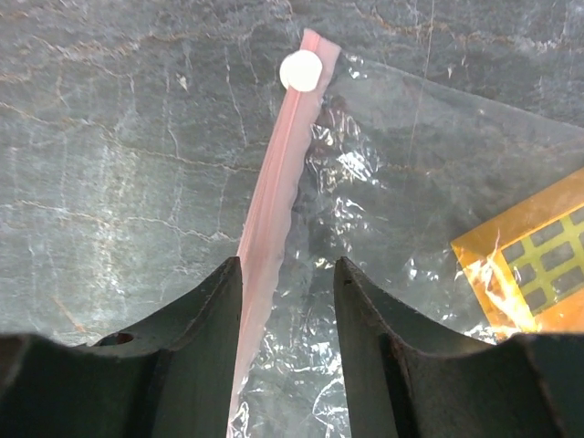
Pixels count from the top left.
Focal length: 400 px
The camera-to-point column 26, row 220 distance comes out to 17 cm.
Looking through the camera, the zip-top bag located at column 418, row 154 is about 18 cm away.
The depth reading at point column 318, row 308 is 19 cm.
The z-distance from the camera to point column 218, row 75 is 17 cm.
